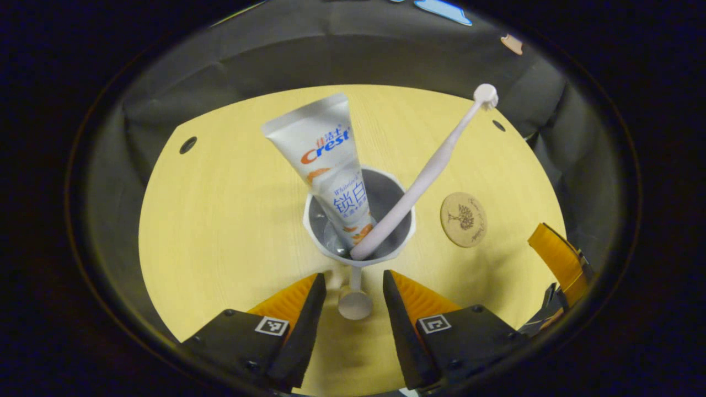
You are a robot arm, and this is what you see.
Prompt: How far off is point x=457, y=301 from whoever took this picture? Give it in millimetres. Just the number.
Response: 184

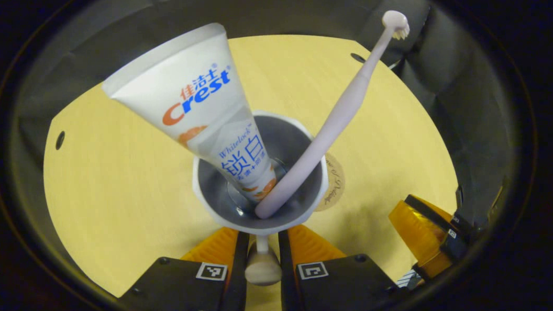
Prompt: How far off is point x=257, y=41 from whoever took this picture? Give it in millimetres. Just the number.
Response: 404

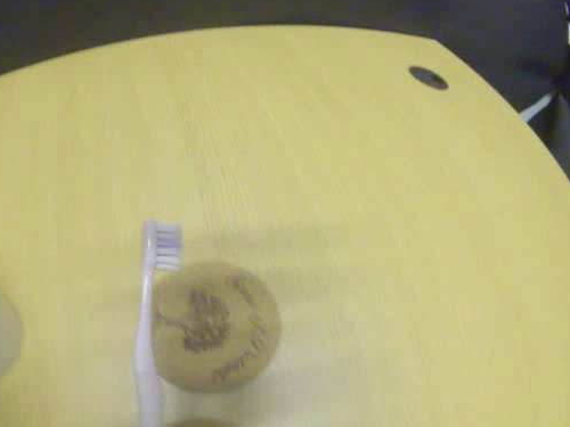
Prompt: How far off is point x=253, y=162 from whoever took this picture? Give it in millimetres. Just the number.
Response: 305

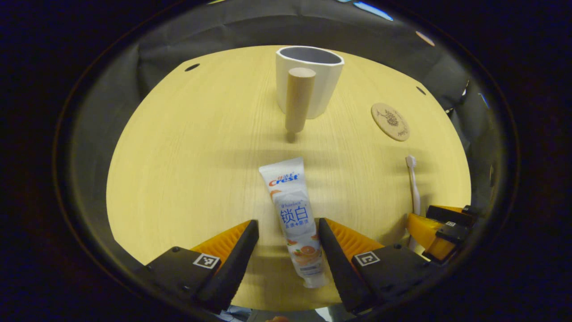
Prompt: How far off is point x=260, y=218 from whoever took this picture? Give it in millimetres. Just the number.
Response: 153

